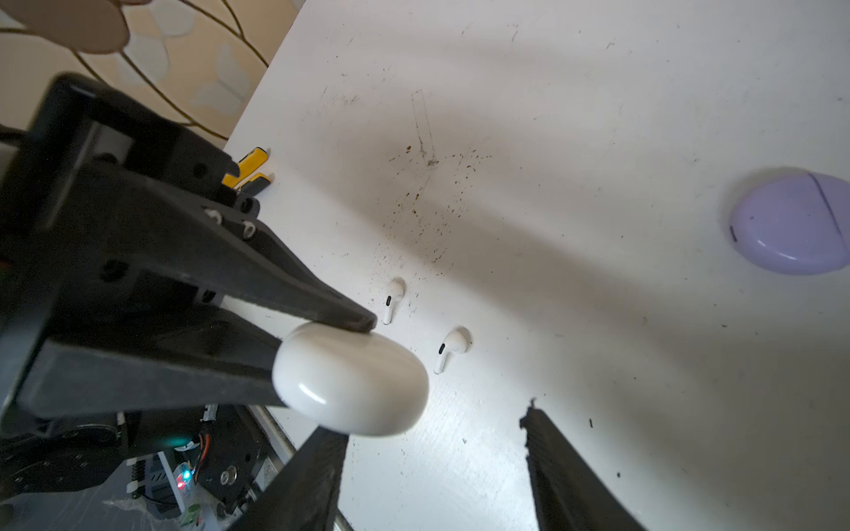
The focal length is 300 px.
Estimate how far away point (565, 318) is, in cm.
19.6
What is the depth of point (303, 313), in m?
0.097
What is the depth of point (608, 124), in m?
0.215
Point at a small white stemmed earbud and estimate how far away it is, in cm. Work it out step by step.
Pixel: (396, 286)
Opposite edges: (387, 324), (398, 279)
Apparent span = sqrt((398 - 387)^2 + (324 - 279)^2) = 46 px
Physical span: about 3.6 cm
Depth = focal length * physical span / apparent span = 300 * 3.6 / 46 = 23.5 cm
